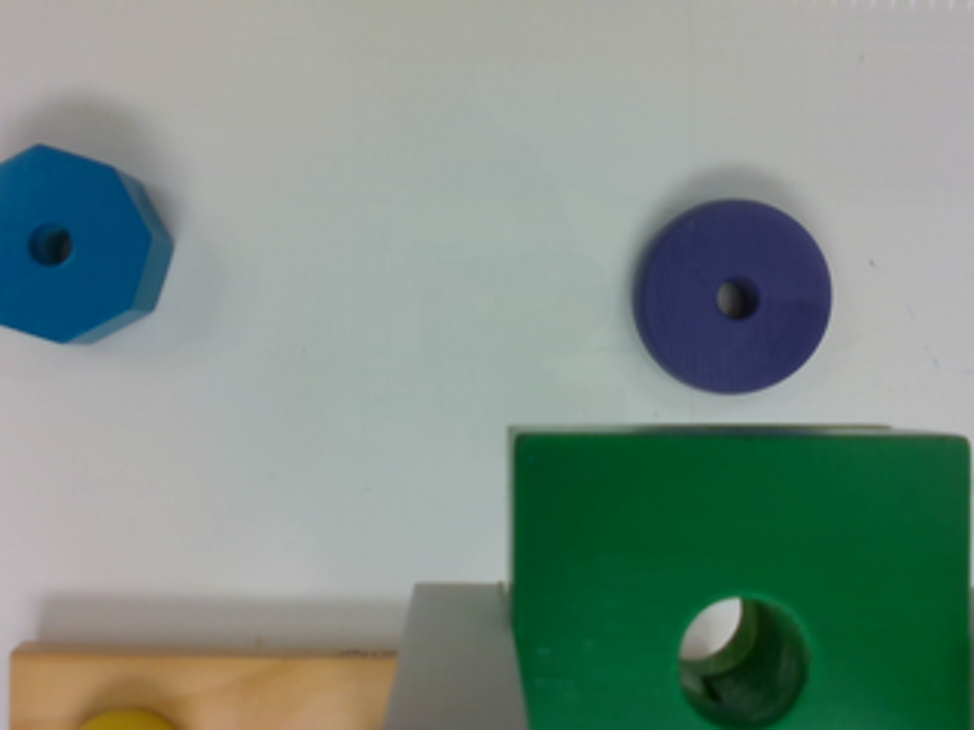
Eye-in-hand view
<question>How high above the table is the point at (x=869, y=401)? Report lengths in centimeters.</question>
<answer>0</answer>
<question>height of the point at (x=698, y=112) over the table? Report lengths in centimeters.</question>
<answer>0</answer>
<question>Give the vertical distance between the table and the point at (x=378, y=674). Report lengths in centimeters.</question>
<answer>2</answer>
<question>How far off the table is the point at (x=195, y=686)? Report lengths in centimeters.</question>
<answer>2</answer>
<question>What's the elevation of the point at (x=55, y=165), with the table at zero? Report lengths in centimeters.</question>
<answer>2</answer>
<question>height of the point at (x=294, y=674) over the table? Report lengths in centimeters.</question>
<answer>2</answer>
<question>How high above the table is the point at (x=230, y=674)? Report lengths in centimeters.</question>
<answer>2</answer>
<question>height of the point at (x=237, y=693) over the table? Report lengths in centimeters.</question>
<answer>2</answer>
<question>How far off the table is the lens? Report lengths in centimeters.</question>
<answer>39</answer>
